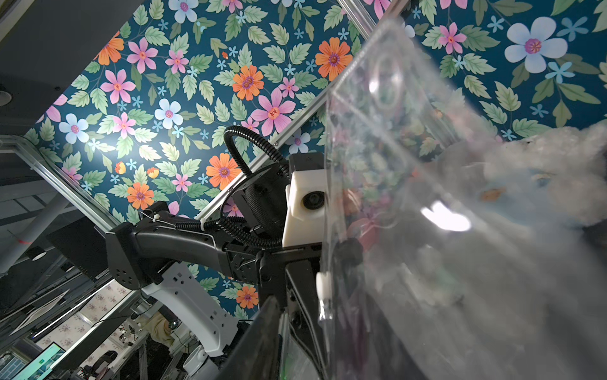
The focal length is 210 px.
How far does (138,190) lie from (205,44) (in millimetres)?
520

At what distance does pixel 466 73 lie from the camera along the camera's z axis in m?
0.484

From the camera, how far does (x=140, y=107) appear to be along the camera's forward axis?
69.7cm

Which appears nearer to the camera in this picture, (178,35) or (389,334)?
(389,334)

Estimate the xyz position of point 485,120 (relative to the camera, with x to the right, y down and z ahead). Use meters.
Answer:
(0.426, -0.149, 0.527)

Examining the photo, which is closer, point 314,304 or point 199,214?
point 314,304

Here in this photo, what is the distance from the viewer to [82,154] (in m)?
0.730

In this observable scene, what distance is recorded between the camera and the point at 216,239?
0.953ft

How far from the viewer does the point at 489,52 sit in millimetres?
409

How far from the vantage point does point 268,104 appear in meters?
0.690

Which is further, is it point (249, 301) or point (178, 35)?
point (249, 301)

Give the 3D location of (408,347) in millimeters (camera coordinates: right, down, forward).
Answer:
(117, 186, 261)

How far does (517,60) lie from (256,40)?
644 mm

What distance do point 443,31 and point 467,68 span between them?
0.093m

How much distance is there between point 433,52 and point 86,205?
3.863ft

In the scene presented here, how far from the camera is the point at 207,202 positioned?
0.745 meters

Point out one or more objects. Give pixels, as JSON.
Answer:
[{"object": "pouch", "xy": [426, 230]}]

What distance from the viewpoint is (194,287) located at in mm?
440
